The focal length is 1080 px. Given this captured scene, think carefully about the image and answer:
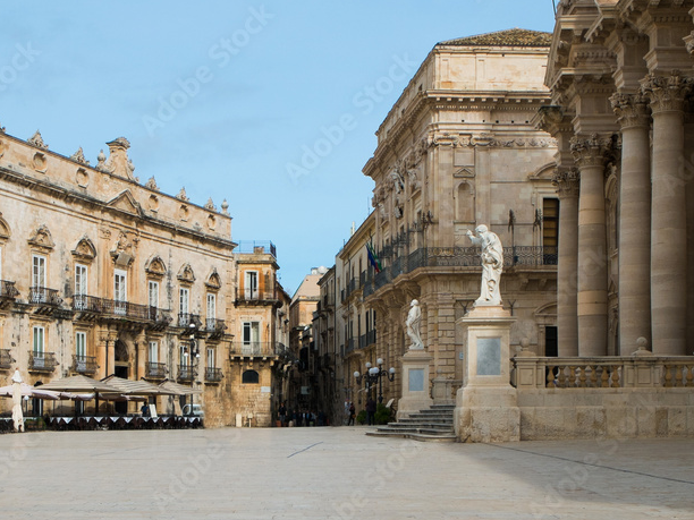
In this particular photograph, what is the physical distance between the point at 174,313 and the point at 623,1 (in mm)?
42473

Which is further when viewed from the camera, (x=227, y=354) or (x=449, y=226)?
(x=227, y=354)

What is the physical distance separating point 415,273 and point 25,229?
1919 cm

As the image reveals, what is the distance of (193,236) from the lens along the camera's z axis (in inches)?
2556

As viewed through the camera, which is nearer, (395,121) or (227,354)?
(395,121)

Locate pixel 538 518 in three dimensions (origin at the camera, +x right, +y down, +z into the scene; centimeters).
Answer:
(154, 209, 878)

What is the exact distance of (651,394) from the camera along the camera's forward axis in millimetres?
20561

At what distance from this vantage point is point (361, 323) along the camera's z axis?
63.0 meters

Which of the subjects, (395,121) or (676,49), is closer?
(676,49)

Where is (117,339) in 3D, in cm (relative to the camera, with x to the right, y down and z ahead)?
(-1213, 419, 5635)

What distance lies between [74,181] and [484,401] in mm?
37390

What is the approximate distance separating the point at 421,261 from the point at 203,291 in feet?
88.6

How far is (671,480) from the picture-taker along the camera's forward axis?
11758 mm

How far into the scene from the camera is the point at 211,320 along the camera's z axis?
66058 mm

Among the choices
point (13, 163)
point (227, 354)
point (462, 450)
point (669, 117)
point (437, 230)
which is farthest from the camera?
point (227, 354)

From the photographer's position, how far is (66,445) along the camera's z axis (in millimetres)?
25839

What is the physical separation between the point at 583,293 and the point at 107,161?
120ft

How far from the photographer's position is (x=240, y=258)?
79.0 meters

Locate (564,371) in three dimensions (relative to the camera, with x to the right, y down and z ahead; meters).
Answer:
(4.24, 2.18, 21.40)

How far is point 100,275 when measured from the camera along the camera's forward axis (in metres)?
55.5

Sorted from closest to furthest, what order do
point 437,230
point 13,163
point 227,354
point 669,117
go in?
point 669,117
point 437,230
point 13,163
point 227,354

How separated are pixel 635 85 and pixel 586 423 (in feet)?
27.2

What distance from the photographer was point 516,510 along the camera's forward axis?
30.7ft
